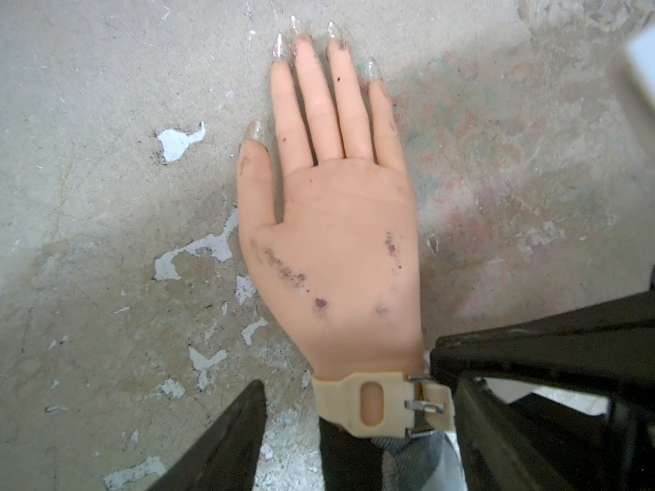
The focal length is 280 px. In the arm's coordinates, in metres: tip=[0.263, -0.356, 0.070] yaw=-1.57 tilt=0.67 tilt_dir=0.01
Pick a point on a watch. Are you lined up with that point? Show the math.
Watch: at (339, 404)
Spot straight below the gripper: (363, 388)
Error right in the picture ~ -0.010 m
Error up in the picture ~ -0.007 m
Picture right, in the arm's axes = (cos(yaw), sin(yaw)) = (cos(-1.57), sin(-1.57)) = (0.001, -1.000)
Picture up, in the arm's axes = (-sin(yaw), cos(yaw)) = (1.000, 0.001)
Move = error right * picture right + error up * picture up = -0.010 * (0.001, -1.000) + (-0.007) * (1.000, 0.001) = (-0.007, 0.010) m
Goal = tip + move = (0.263, -0.356) + (-0.007, 0.010) = (0.256, -0.346) m
Length of the move = sqrt((-0.007)**2 + 0.010**2) = 0.012 m
Lined up (within 0.02 m)? 0.012 < 0.02, so yes
